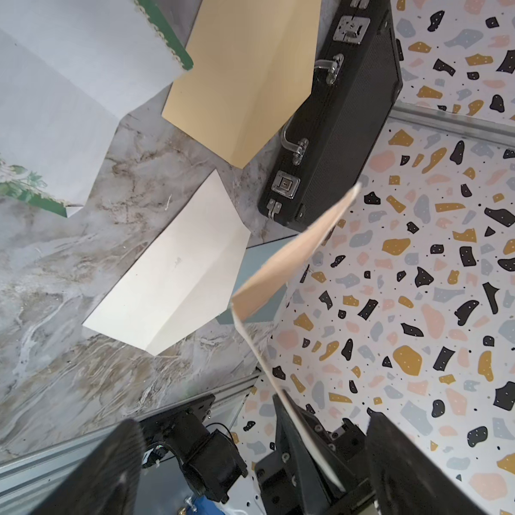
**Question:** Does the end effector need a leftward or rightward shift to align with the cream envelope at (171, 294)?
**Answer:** left

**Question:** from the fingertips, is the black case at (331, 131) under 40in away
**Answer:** yes

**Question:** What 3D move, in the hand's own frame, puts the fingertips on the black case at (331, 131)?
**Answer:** right 4.0in, up 2.6in and forward 14.2in

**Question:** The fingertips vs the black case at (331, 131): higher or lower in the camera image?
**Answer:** lower

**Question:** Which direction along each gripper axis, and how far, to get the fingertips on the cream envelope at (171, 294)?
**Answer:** left 4.4in, down 4.4in and forward 10.4in

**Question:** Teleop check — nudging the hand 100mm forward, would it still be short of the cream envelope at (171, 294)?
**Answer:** yes

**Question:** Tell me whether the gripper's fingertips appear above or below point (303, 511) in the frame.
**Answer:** above

